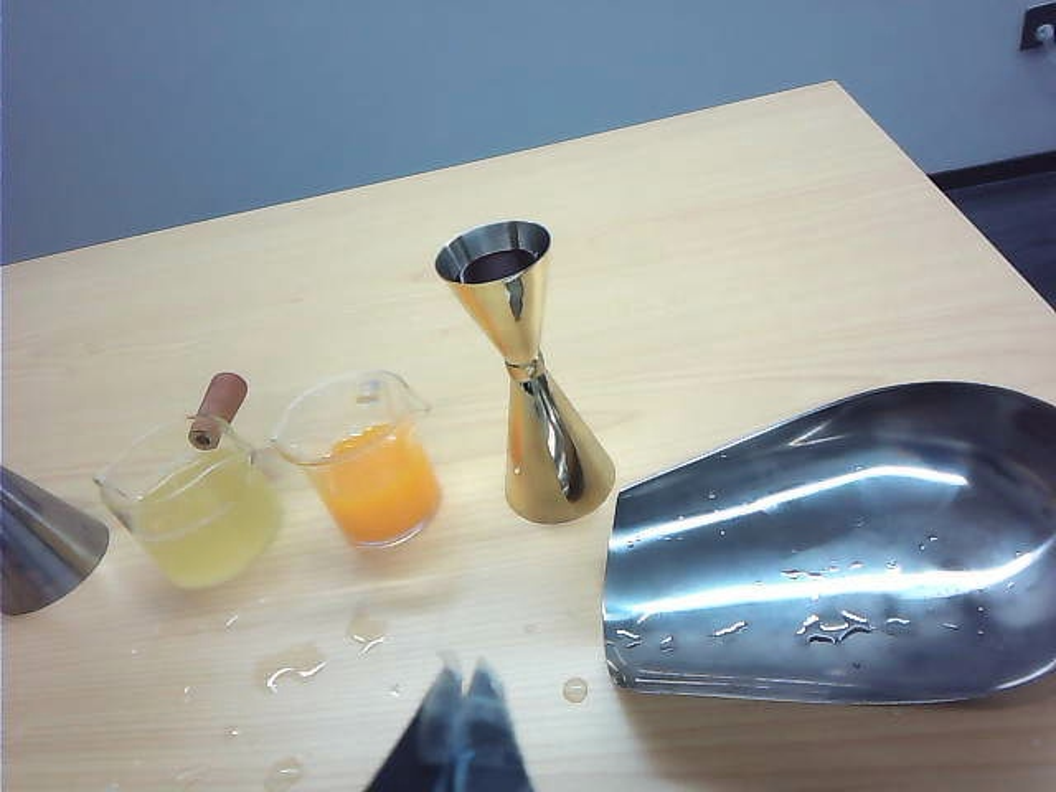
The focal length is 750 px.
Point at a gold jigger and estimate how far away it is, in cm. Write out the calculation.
Location: (558, 469)
Edges: (485, 227), (567, 519)
Size in the image = √((567 − 485)² + (519 − 227)²) = 303 px
Physical size ≈ 13.1 cm
Distance from the camera = focal length × physical size ÷ size in the image = 750 × 13.1 ÷ 303 = 32.4 cm
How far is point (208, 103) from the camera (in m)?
1.722
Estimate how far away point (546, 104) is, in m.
1.712
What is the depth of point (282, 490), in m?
0.393
